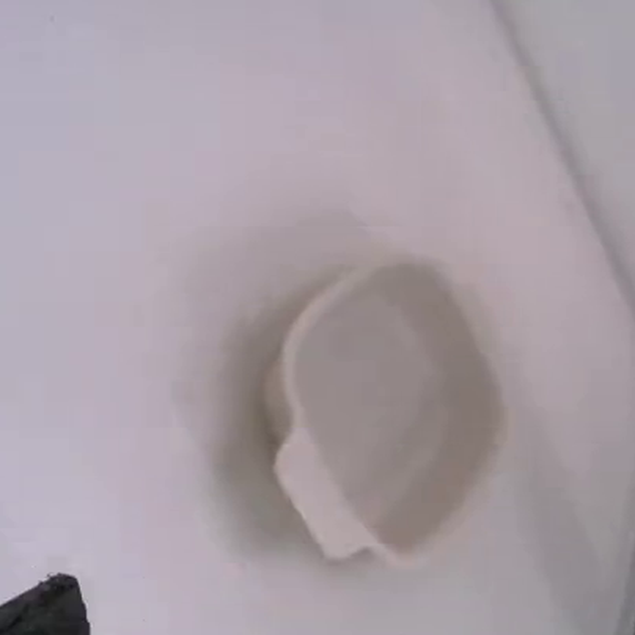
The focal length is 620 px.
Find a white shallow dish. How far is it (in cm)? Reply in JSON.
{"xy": [382, 400], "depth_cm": 38.1}
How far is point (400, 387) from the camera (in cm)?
39.9
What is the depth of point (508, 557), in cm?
44.8
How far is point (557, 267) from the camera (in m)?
0.711
